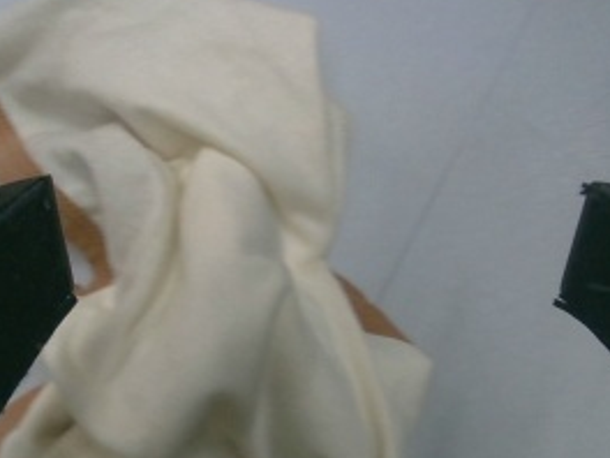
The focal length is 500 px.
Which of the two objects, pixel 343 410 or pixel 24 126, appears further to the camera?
pixel 24 126

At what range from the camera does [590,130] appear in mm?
227

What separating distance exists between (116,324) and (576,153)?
19.9 centimetres

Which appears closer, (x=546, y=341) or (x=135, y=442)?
(x=135, y=442)

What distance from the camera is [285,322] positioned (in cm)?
12.7

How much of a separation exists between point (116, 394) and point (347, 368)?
6.3 centimetres

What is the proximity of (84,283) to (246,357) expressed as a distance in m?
0.061

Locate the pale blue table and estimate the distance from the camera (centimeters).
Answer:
(604, 84), 23.6 centimeters

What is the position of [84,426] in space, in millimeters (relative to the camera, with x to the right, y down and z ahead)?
(-52, 47, 114)

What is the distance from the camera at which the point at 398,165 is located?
19.8cm

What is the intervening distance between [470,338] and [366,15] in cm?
13.9

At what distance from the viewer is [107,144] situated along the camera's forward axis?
14.7cm

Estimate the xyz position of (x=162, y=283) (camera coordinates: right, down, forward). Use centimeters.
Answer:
(-3.7, 1.4, 13.0)

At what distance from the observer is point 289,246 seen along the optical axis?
16.0 cm

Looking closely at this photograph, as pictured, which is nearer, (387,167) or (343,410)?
(343,410)

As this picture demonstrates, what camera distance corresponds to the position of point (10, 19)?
0.158 m

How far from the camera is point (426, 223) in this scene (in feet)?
0.637

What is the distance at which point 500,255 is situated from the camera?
198mm

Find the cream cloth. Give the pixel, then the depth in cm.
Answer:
(197,313), 11.9 cm
